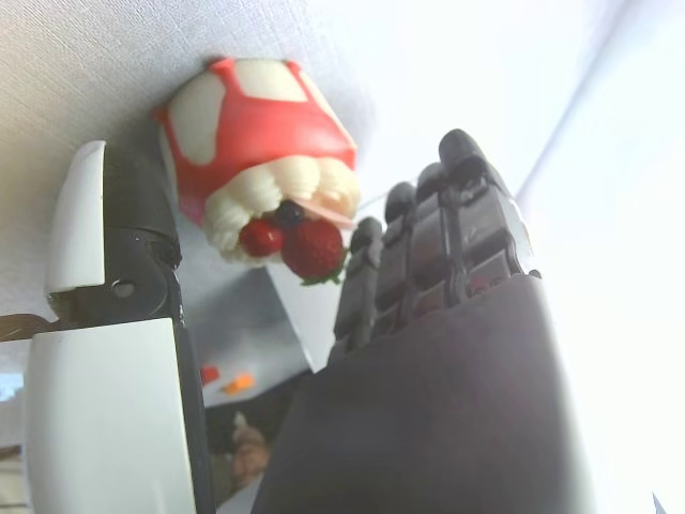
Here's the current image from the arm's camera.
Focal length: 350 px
Who's farther from the camera here, point column 230, row 157 or point column 371, row 67? point column 371, row 67
For the log: distance between point column 223, row 25 and point column 218, row 174? Measure in cm. Just the number. 4
How much distance separates the camera from point column 155, row 64? Measure in cm. Just the number. 10
What's the distance from my viewpoint to point column 223, row 25? Measure in cm. Just the number. 10
Point column 172, row 50 — depth? Measure in cm. Just the number. 10
